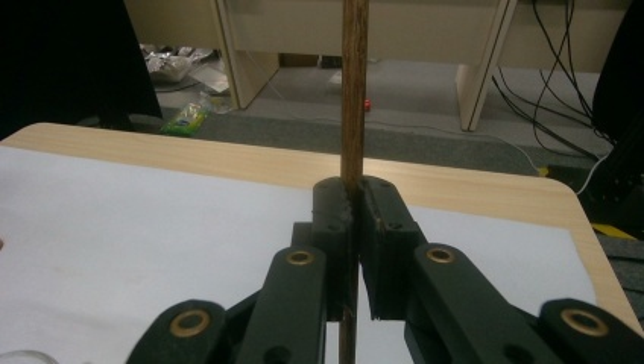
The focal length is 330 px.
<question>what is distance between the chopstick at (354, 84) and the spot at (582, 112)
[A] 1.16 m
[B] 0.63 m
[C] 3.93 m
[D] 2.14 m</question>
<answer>[D] 2.14 m</answer>
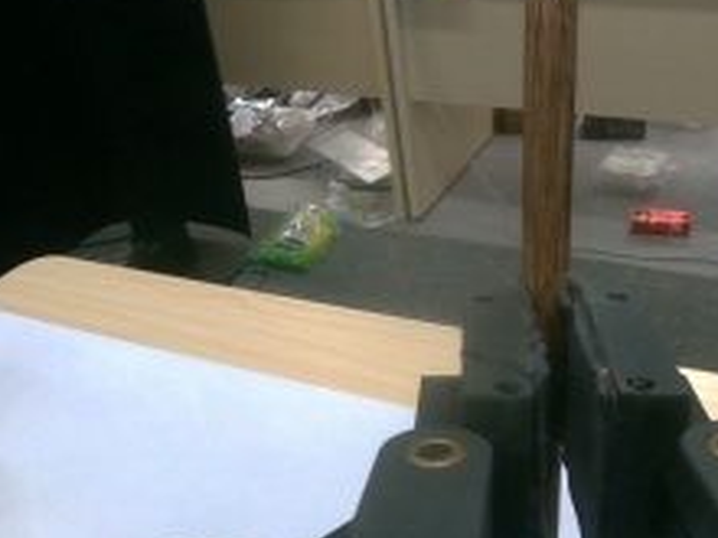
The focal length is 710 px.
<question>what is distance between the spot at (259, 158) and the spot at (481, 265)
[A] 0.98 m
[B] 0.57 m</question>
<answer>[A] 0.98 m</answer>
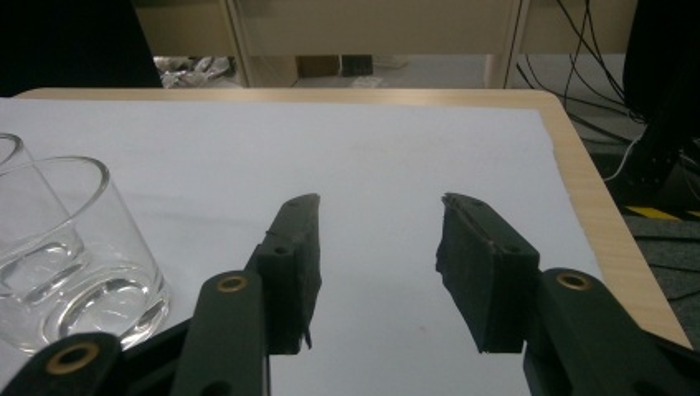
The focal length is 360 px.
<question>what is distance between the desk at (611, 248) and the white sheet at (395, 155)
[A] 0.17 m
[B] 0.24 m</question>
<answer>[A] 0.17 m</answer>
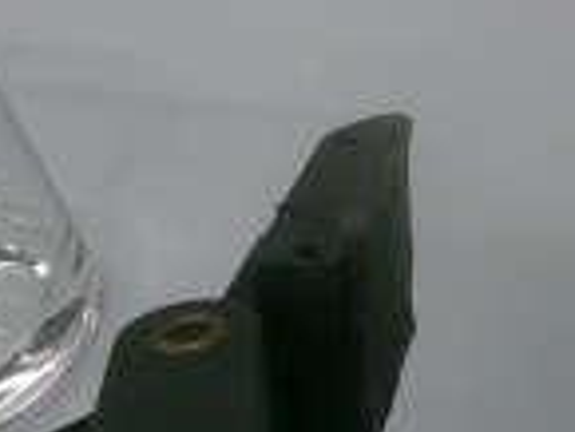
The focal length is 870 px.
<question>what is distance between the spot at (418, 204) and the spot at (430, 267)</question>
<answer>0.02 m</answer>
